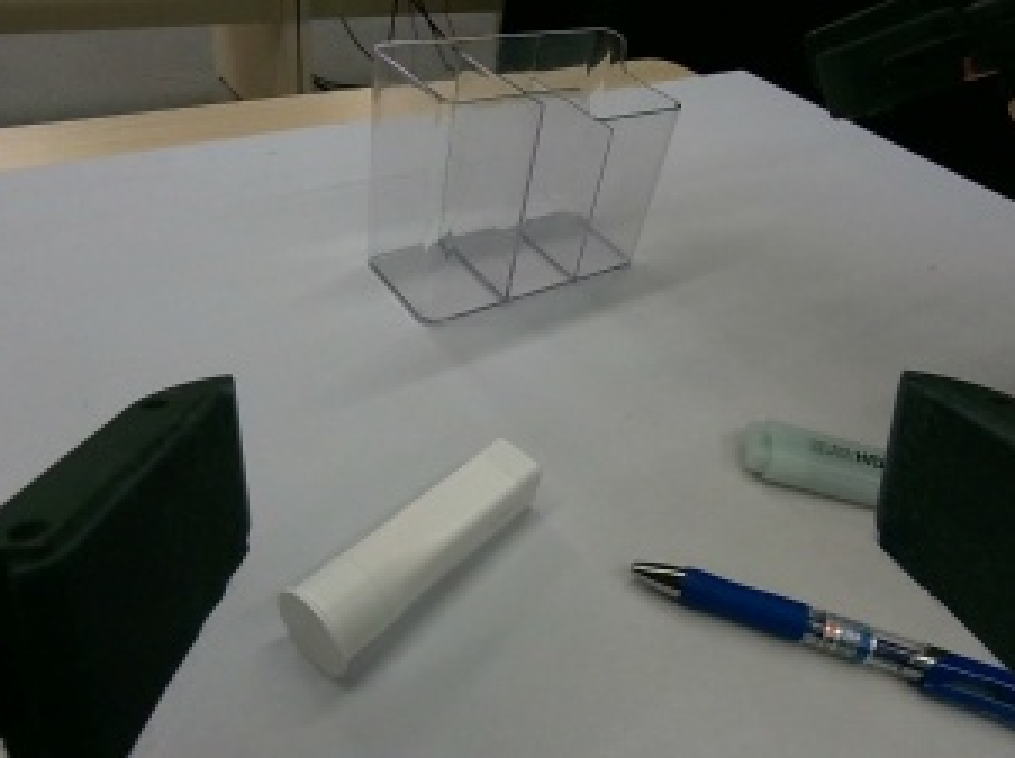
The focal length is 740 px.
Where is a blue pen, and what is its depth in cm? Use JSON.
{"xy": [959, 682], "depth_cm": 21.6}
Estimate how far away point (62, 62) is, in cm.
206.2
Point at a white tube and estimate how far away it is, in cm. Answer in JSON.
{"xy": [355, 597], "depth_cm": 19.3}
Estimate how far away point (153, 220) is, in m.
0.35
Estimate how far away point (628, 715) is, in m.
0.20
